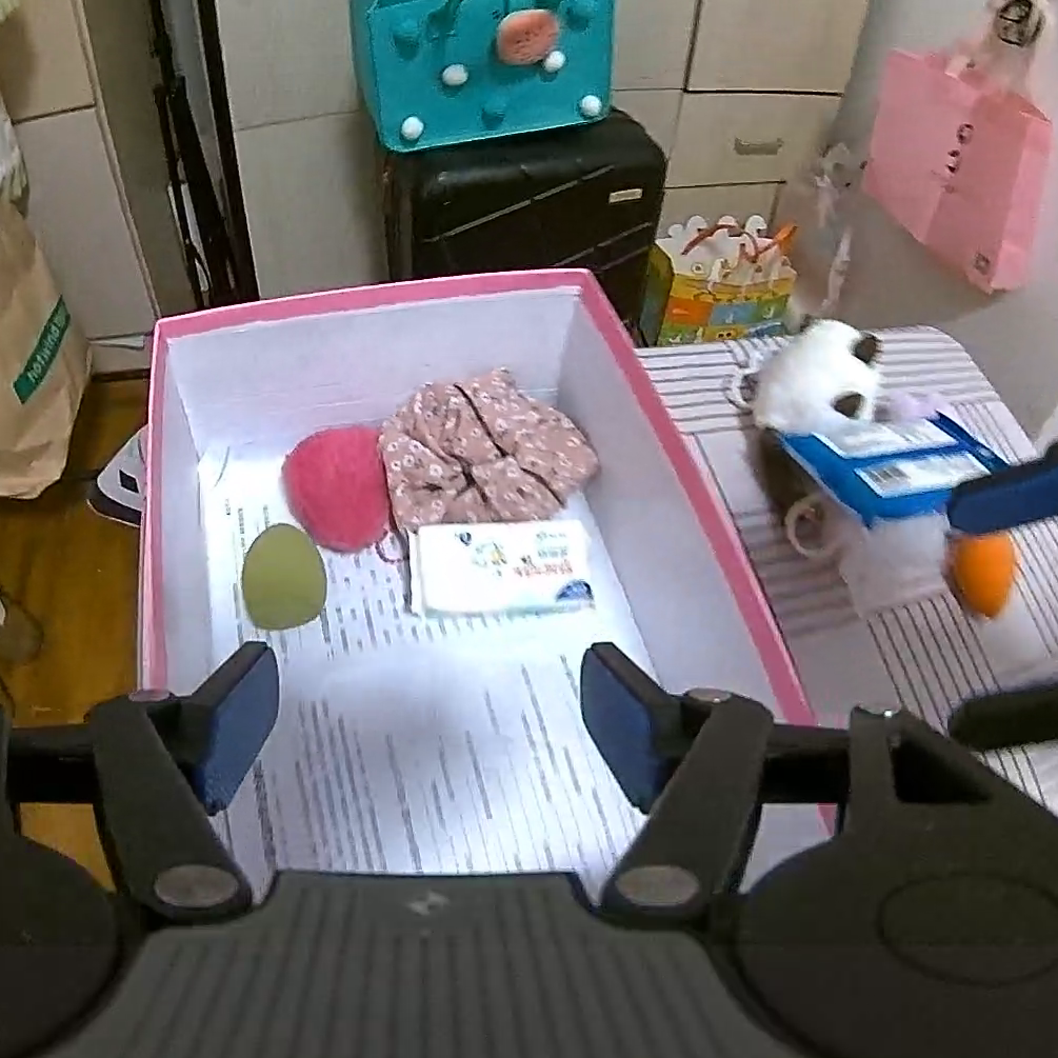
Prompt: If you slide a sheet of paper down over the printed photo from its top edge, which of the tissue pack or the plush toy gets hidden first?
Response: the plush toy

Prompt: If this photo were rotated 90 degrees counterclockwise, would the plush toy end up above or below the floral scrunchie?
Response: above

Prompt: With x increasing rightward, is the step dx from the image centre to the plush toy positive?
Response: yes

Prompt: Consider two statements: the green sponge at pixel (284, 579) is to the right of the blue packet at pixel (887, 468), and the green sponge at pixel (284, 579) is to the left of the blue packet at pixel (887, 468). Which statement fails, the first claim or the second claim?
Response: the first claim

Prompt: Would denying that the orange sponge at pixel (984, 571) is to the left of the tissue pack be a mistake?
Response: no

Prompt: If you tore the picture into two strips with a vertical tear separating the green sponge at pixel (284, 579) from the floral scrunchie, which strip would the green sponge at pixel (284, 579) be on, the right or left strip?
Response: left

